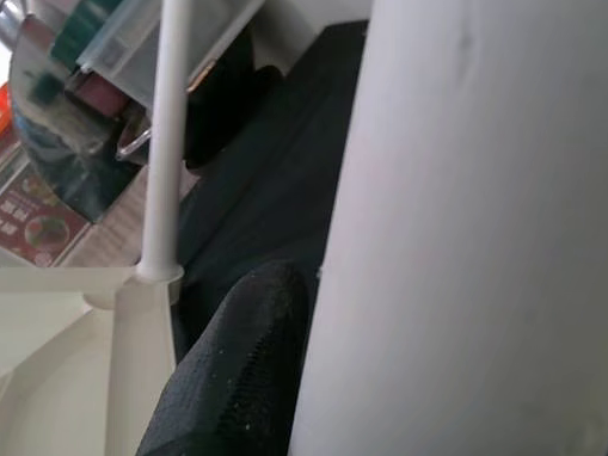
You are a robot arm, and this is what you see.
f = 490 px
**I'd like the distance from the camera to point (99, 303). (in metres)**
0.494 metres

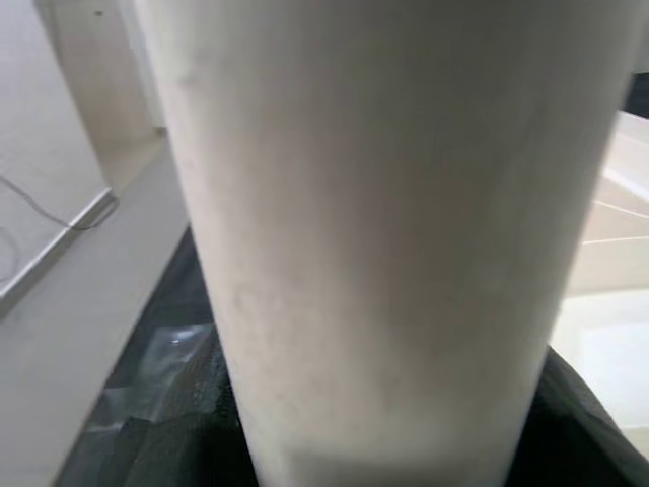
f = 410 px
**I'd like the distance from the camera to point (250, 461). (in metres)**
0.063 metres

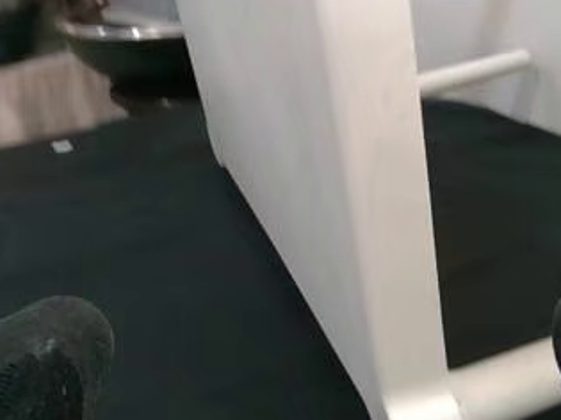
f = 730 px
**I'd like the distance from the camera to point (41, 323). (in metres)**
0.089 metres

